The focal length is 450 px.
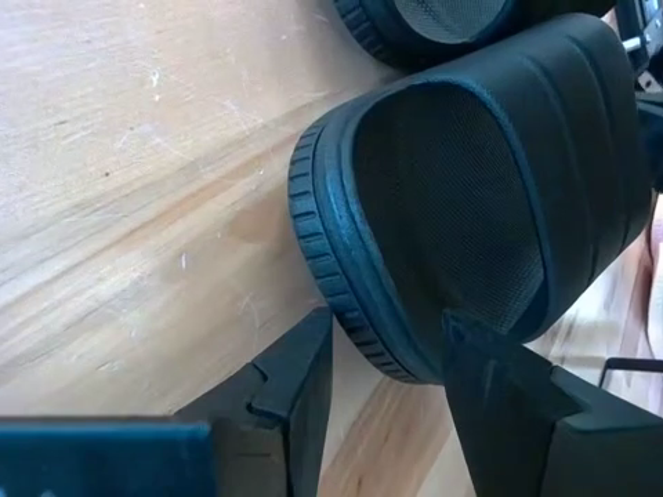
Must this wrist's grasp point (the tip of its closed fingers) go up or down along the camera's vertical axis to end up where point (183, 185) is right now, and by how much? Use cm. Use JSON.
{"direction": "up", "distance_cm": 3.5}

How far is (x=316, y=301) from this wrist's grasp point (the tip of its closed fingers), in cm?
2.9

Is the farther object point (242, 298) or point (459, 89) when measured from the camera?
point (459, 89)

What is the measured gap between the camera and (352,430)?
133 mm

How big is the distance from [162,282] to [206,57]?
5.7cm

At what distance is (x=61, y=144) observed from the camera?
0.290ft

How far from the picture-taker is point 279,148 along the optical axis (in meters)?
0.125

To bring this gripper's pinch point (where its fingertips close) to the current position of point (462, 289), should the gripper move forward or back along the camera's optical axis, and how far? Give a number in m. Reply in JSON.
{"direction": "forward", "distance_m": 0.027}

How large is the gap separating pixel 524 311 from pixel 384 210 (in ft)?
0.206

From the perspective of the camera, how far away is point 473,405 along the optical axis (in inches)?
3.25

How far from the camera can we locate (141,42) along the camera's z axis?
0.333 feet

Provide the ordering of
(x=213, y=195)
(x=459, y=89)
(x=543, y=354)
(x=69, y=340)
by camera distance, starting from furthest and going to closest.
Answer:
(x=543, y=354), (x=459, y=89), (x=213, y=195), (x=69, y=340)

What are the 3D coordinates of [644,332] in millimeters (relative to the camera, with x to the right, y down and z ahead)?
(296, 79, 405)

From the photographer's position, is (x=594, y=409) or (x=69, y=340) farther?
(x=69, y=340)

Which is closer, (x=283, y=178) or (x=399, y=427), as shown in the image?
(x=283, y=178)

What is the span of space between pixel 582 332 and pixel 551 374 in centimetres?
25.0

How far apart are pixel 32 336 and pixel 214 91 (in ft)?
0.222

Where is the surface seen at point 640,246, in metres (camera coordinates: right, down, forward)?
(0.306, -0.002, 0.425)

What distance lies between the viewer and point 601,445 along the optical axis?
1.89 inches

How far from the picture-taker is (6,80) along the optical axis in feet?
0.274

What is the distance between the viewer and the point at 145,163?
99 millimetres

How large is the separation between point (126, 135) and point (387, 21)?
93 millimetres

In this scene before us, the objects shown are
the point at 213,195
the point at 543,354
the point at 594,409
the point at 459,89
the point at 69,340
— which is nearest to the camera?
the point at 594,409

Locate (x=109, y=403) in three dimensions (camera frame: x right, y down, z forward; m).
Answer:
(-0.043, 0.030, 0.089)

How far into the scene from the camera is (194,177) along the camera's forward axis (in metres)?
0.107

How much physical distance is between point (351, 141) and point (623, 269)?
36.1 centimetres

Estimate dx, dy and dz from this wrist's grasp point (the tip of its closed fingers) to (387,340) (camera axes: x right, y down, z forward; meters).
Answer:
(-0.001, 0.004, 0.007)
